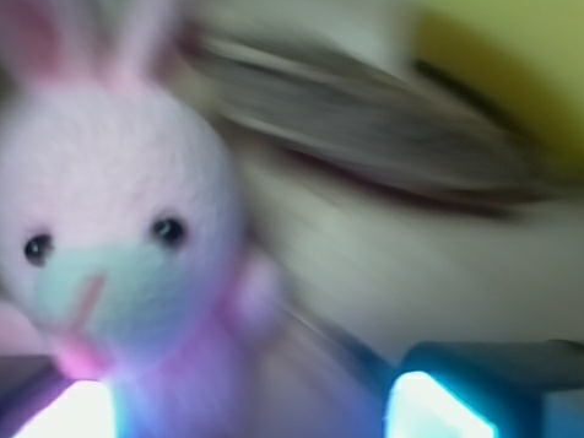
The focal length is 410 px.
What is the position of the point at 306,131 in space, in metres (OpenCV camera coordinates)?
(0.003, -0.017, 0.083)

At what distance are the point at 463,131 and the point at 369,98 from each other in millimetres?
18

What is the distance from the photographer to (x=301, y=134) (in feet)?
0.27

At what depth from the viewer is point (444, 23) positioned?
0.07 m

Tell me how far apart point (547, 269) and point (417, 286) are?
0.94 inches

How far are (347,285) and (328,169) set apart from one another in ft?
0.08

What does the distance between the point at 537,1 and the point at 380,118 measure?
0.03 m

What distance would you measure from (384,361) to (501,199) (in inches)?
1.47

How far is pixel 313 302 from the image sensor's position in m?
0.08

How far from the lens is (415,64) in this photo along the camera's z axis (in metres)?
0.08

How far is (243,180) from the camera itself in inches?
3.37

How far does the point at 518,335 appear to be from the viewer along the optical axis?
0.08 metres

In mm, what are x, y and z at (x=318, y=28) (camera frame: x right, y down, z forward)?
(6, -40, 87)

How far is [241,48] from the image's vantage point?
8.7cm

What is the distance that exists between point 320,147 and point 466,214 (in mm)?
30

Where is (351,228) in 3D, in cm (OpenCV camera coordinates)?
(1.2, 0.2, 8.2)

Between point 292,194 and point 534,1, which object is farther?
point 292,194

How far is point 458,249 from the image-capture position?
8.0 cm

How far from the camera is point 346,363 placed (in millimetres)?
78
